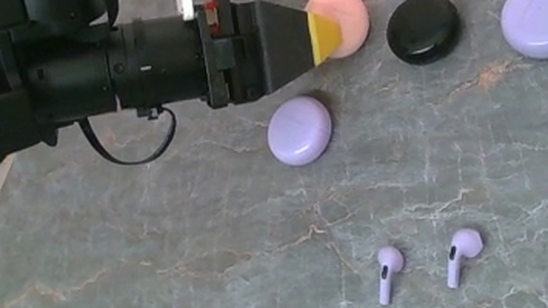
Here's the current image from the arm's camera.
1. How wide does the purple disc at (302,122) measure?
48 millimeters.
2. i need the depth for the purple disc at (302,122)
417 millimeters.
3. How far from the camera would you say the earbud at (465,242) is?
325 millimeters.
